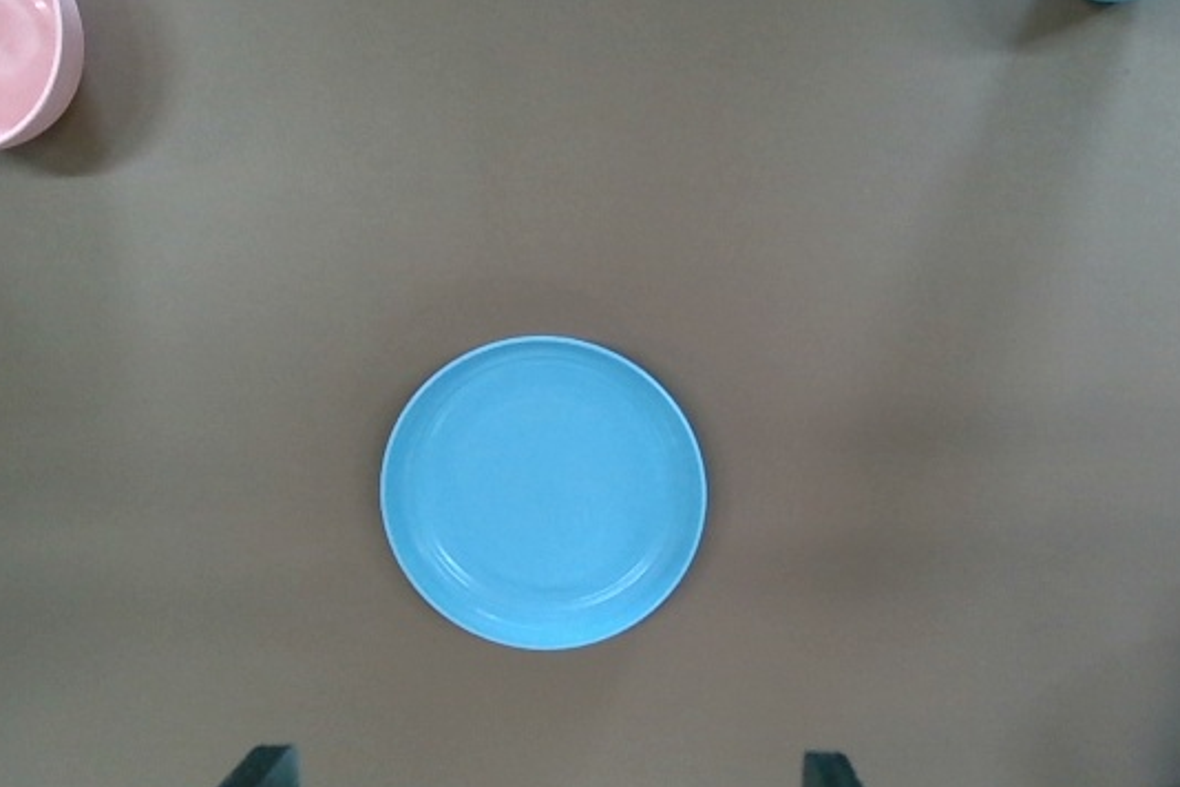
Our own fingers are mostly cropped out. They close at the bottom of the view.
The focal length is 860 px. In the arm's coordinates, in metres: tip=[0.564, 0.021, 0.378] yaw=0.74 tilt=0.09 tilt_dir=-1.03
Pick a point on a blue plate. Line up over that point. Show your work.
Blue plate: at (544, 489)
Going straight down, the gripper lands at: (602, 435)
Gap right in the picture ≈ -0.037 m
Gap up in the picture ≈ -0.034 m
Picture right, in the arm's axes = (cos(yaw), sin(yaw)) = (cos(0.74), sin(0.74)) = (0.738, 0.674)
Picture up, in the arm's axes = (-sin(yaw), cos(yaw)) = (-0.674, 0.738)
Move = gap right × picture right + gap up × picture up = -0.037 × (0.738, 0.674) + (-0.034) × (-0.674, 0.738) = (-0.004, -0.050) m
Goal = tip + move = (0.564, 0.021) + (-0.004, -0.050) = (0.560, -0.029) m
Distance to move = √((-0.004)² + (-0.050)²) = 0.050 m
Lined up before moving (within 0.02 m)? 0.050 ≥ 0.02, so no
